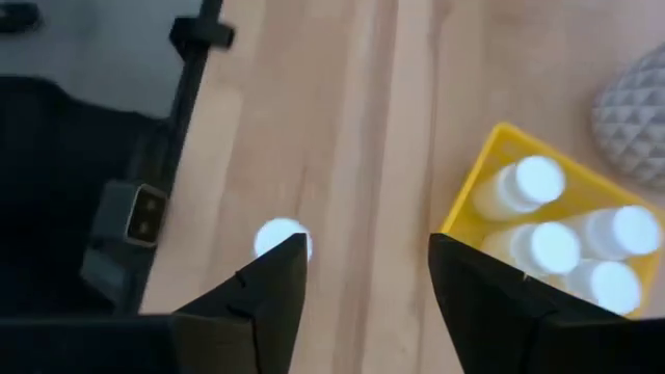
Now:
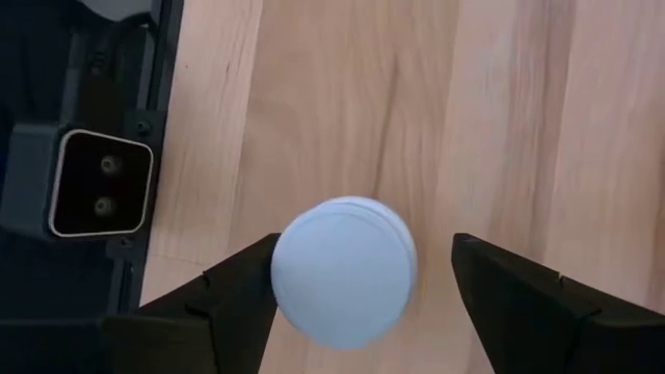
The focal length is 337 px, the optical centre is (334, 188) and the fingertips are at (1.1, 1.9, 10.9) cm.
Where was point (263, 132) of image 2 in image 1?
[233, 198]
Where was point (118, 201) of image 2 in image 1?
[150, 225]
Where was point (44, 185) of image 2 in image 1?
[126, 213]
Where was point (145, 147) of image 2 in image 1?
[165, 198]
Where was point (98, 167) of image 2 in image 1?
[146, 206]
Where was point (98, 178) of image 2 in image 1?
[144, 211]
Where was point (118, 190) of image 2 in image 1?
[151, 220]
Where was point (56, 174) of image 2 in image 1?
[131, 207]
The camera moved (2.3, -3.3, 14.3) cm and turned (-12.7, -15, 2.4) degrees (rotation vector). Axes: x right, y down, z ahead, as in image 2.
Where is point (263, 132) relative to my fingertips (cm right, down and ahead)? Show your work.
Same point in image 1: (233, 198)
Lens distortion: small
Corrected for the turn = (233, 198) rotated by (12.7, 15, -2.4) degrees = (322, 126)
Shift in x = 322 - 263 = 59 px
Pixels from centre = 322 - 334 = -12 px
Depth = (focal length × move right - pixels from centre × move ahead) / shift = (337 × 2.3 - (-12) × 14.3) / 59 = (775.1 - (-171.6)) / 59 = 946.7 / 59 = 16.0 cm
Right of the camera = (x - centre x) × depth / focal length = (263 - 334) × 16.0 / 337 = -3.4 cm
Down from the camera = (y - centre y) × depth / focal length = (132 - 188) × 16.0 / 337 = -2.7 cm
Offset = (right, down, depth) - fingertips = (-3.4, -2.7, 16.0) - (1.1, 1.9, 10.9) = (-4.5, -4.6, 5.1) cm
If I closed now, would that point be between the fingertips? no
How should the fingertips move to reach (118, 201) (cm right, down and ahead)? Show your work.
Same point in image 1: (150, 225)
Lens distortion: small
Corrected for the turn = (150, 225) rotated by (12.7, 15, -2.4) degrees = (253, 155)
Shift in x = 253 - 118 = 135 px
Pixels from centre = 253 - 334 = -81 px
Depth = (focal length × move right - pixels from centre × move ahead) / shift = (337 × 2.3 - (-81) × 14.3) / 135 = (775.1 - (-1158.3)) / 135 = 1933.4 / 135 = 14.3 cm
Right of the camera = (x - centre x) × depth / focal length = (118 - 334) × 14.3 / 337 = -9.2 cm
Down from the camera = (y - centre y) × depth / focal length = (201 - 188) × 14.3 / 337 = 0.6 cm
Offset = (right, down, depth) - fingertips = (-9.2, 0.6, 14.3) - (1.1, 1.9, 10.9) = (-10.3, -1.3, 3.4) cm
If I closed now, would that point be between the fingertips? no
